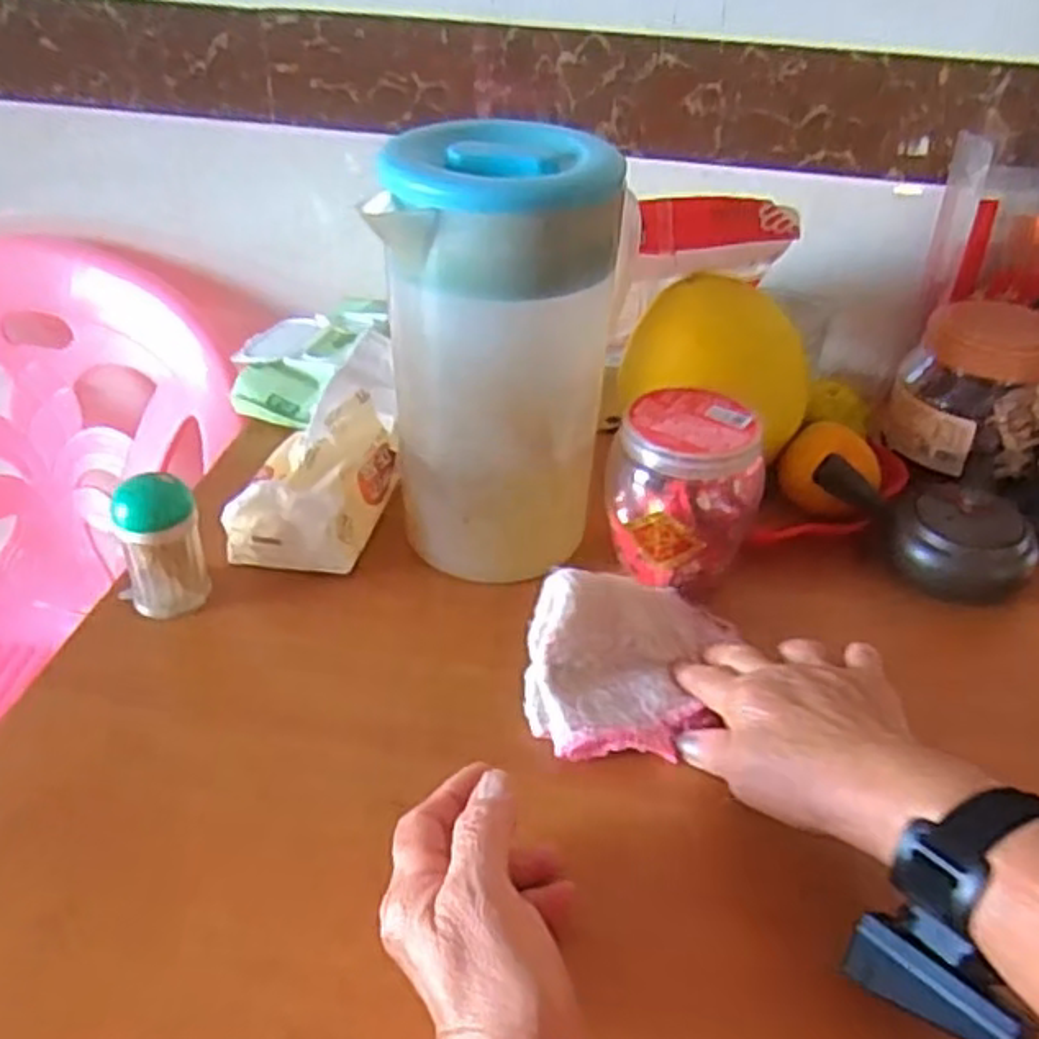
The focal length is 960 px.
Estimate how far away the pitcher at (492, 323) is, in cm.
59.9
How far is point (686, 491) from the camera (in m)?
0.56
